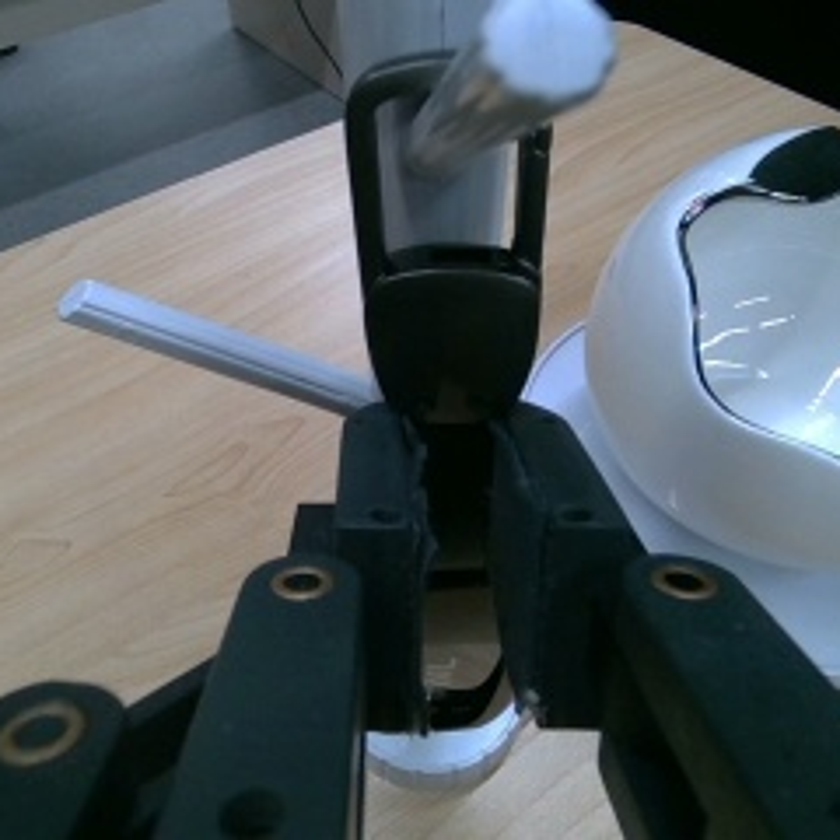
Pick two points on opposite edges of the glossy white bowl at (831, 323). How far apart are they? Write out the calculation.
True size ~ 12.2 cm
Edge pixels: (831, 131), (831, 565)
Size in pixels = 565 - 131 = 434 px
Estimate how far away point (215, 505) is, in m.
0.28
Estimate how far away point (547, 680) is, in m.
0.08
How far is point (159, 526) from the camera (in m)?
0.28
